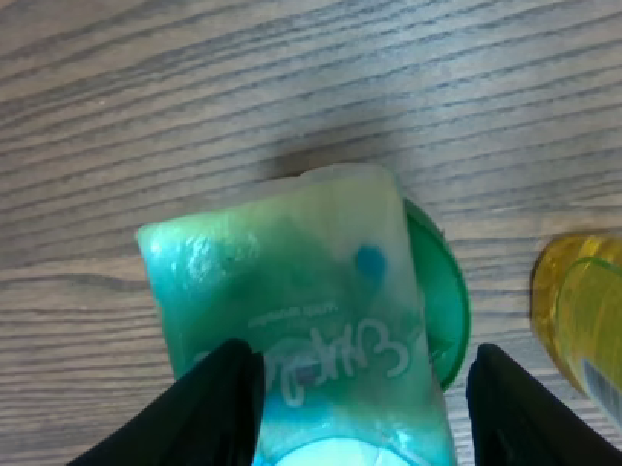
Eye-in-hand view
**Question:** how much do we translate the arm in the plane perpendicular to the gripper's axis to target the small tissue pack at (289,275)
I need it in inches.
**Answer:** left: 0.5 and up: 0.7

